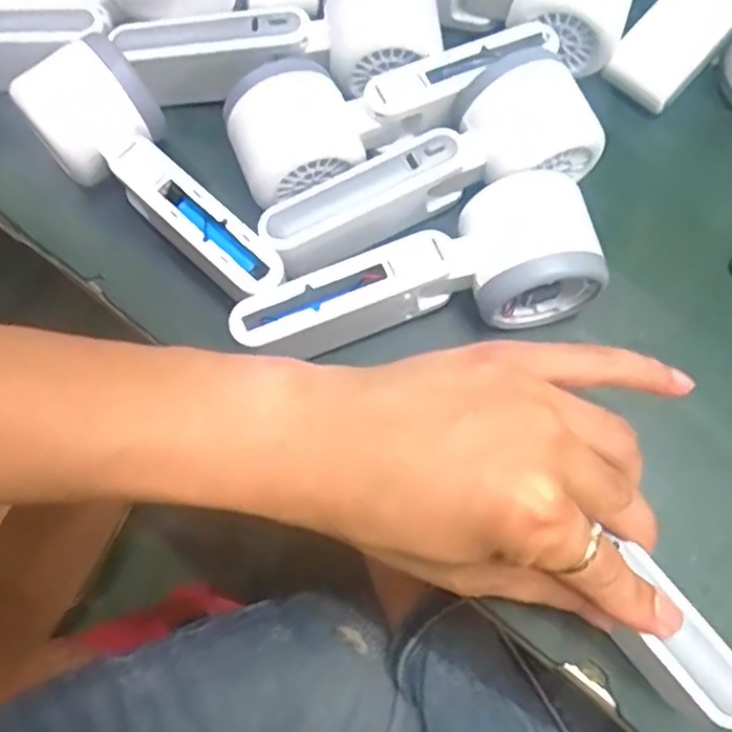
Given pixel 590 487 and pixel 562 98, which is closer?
pixel 590 487

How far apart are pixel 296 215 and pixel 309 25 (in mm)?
106

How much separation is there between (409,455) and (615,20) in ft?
0.864

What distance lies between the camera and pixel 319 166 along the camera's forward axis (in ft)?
1.105

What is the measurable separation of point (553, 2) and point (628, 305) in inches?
6.09

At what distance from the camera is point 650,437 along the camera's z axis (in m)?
0.339

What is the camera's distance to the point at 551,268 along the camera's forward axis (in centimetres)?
30.5

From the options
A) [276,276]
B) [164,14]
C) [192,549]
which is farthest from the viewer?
[192,549]

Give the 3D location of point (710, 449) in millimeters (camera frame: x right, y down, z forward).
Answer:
(161, 39, 337)

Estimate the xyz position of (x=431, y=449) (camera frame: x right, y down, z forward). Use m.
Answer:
(0.022, 0.028, 0.239)

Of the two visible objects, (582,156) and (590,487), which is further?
(582,156)

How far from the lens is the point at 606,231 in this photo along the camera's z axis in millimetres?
372

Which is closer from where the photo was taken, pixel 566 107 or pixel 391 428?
pixel 391 428

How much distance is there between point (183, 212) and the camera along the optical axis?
1.095 ft

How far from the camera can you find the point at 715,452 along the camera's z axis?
33.7cm

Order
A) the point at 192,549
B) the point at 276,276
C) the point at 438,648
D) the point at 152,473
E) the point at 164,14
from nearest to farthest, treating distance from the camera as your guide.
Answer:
1. the point at 152,473
2. the point at 276,276
3. the point at 164,14
4. the point at 438,648
5. the point at 192,549

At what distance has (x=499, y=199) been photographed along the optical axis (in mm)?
326

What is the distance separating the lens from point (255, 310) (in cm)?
31.9

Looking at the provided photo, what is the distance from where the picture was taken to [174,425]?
0.242 m

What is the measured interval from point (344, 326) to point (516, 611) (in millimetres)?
146

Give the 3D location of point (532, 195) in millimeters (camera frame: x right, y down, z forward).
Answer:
(74, -76, 322)

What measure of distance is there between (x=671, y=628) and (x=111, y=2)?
1.257 feet

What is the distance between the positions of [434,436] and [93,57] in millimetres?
247
